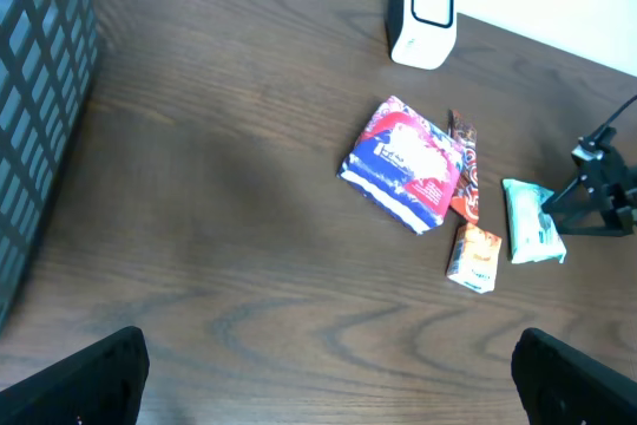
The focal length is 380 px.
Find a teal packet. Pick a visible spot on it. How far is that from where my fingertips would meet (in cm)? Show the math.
Where the fingertips would meet: at (324, 348), depth ≈ 9.5 cm
Teal packet: at (537, 246), depth ≈ 52.5 cm
Ahead = object depth - fingertip depth = 52.5 - 9.5 = 43.0 cm
Right of the fingertips ≈ 28.8 cm
Down from the fingertips ≈ 1.2 cm
Distance = √(ahead² + right² + down²) = √(43.0² + 28.8² + 1.2²) = 51.8 cm
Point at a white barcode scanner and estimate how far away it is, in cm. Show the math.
Position in the image: (422, 19)
Edges: (388, 34), (455, 34)
Apparent size = 455 - 388 = 67 px
Real size ≈ 9.5 cm
Distance = focal length × real size / apparent size = 380 × 9.5 / 67 = 53.9 cm
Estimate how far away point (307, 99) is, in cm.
49.8
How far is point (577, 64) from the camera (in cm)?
76.9
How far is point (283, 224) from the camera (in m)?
0.43
